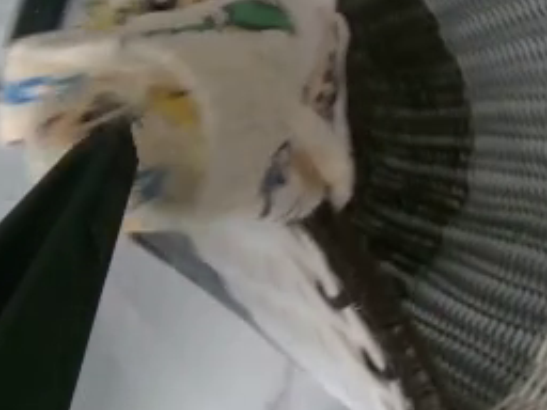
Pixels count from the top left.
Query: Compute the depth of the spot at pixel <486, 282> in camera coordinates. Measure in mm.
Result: Estimated at 575 mm.
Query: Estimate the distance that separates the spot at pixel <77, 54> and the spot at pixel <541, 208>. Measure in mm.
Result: Looks like 467 mm.
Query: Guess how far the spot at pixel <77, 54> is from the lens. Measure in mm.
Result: The spot at pixel <77, 54> sits about 166 mm away.
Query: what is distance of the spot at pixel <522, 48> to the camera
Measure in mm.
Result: The camera is 529 mm from the spot at pixel <522, 48>.
